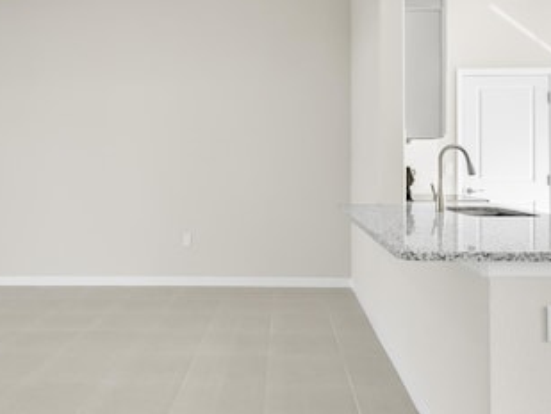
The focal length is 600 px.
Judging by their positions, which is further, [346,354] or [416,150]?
[416,150]

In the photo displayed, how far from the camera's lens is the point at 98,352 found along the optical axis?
374cm

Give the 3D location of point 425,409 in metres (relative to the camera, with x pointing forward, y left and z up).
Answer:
(2.74, -0.66, -0.89)

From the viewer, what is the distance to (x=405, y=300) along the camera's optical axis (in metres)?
3.19

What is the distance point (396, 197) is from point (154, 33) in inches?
122

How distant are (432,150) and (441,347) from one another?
11.1ft

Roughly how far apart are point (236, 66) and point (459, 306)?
3993mm

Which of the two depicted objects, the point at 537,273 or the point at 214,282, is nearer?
the point at 537,273

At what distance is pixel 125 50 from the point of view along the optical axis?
5649 mm

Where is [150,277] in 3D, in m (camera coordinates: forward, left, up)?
(5.75, 1.19, -0.66)

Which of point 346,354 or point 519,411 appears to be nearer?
point 519,411

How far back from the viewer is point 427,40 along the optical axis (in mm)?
3882

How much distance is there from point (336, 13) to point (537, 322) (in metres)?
4.30

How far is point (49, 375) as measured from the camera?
333 cm

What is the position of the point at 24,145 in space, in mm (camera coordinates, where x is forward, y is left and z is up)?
(5695, 2416, 595)

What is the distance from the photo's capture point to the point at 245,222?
18.8 ft

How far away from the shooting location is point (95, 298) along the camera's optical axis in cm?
521

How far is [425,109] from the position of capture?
12.8 ft

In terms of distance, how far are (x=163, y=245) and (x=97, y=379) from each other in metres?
2.53

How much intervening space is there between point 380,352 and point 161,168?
287cm

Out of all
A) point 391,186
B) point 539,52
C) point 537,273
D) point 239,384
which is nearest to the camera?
point 537,273

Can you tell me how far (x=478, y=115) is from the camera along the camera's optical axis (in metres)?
5.55

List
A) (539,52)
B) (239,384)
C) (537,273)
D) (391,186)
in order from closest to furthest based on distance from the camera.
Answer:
(537,273) < (239,384) < (391,186) < (539,52)
